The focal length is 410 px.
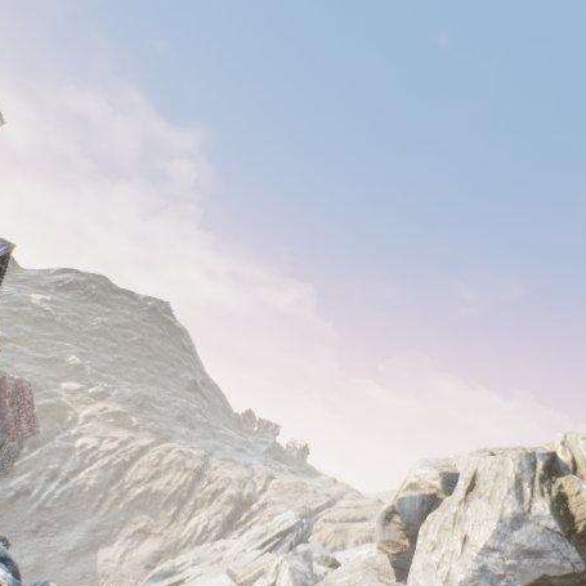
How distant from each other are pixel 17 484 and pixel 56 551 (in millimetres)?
9221

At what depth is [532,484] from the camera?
25.1 metres

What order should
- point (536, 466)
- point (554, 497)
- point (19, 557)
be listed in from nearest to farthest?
point (554, 497), point (536, 466), point (19, 557)

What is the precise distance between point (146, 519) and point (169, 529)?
117 inches

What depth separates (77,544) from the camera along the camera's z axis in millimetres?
40920

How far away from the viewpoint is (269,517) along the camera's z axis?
5369 cm

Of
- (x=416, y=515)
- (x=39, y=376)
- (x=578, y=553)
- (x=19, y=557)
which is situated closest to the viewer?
(x=578, y=553)

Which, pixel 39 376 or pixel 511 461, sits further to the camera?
pixel 39 376

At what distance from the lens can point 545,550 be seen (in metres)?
22.5

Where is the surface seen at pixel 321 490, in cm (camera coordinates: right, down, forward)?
(477, 3422, 7241)

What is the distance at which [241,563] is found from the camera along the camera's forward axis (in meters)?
39.2

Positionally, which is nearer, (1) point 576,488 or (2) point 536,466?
(1) point 576,488

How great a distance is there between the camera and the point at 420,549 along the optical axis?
2929 cm

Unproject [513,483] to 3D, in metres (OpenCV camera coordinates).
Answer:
(13.26, 11.52, 25.50)

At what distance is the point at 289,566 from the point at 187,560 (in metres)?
13.6

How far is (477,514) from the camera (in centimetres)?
2622

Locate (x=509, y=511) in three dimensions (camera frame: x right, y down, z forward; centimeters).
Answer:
(1237, 1256, 2424)

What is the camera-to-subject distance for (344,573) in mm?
33924

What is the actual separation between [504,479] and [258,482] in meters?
48.3

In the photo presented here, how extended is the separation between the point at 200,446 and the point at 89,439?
69.9 feet

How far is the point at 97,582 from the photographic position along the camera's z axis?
37.5 m

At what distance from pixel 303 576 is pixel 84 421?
1712 inches
